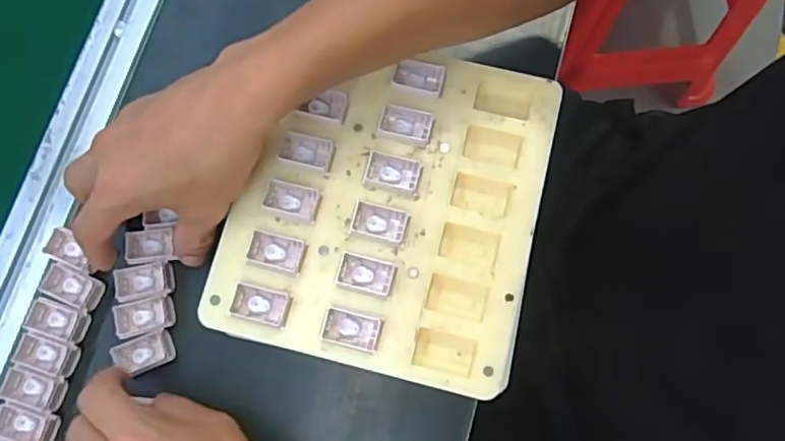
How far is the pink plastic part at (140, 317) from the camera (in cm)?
38.6
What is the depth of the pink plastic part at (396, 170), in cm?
36.6
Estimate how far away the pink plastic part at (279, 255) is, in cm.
35.5
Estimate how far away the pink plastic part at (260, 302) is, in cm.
34.8
